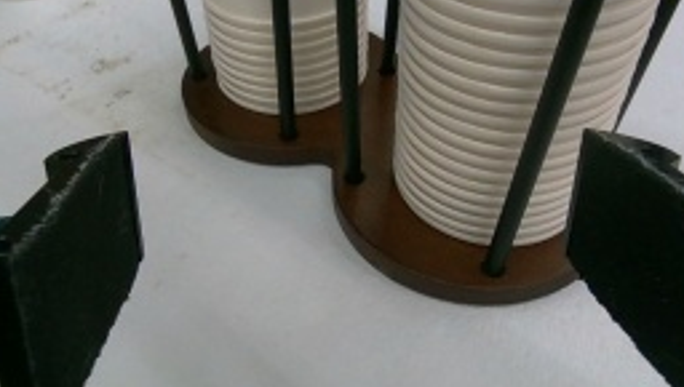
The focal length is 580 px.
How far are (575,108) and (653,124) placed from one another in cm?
12.5

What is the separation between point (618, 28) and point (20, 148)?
0.810ft

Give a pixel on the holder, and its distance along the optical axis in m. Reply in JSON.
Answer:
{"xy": [410, 238], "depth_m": 0.209}

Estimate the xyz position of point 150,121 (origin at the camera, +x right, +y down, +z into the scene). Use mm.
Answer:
(-92, -35, 274)

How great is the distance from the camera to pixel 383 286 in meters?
0.207

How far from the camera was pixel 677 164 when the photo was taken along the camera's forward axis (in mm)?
96

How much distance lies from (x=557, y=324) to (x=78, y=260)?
0.163 m

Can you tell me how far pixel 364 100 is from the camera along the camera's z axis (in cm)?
26.9

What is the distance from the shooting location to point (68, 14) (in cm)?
34.9

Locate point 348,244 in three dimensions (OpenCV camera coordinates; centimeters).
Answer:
(0.2, 1.9, 22.1)

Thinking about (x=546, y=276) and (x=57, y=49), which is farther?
(x=57, y=49)

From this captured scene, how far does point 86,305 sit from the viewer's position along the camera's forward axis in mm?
83

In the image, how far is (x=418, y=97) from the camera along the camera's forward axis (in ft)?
0.607

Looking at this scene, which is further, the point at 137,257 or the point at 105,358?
the point at 105,358

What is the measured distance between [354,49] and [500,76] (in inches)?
1.94

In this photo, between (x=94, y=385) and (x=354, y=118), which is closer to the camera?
(x=94, y=385)

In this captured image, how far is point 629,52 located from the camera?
166mm

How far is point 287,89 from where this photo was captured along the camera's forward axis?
0.229 meters
